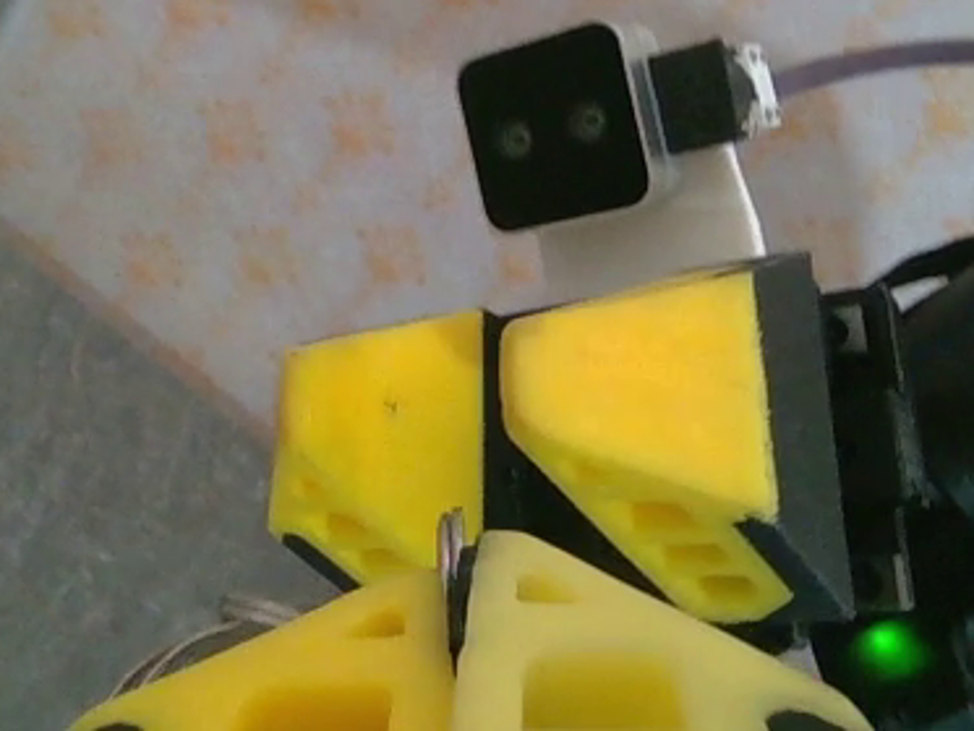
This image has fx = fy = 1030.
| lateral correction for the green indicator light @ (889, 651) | right |
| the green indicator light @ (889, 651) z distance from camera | 25.0 centimetres |
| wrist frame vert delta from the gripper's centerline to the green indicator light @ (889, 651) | down by 13.3 centimetres |
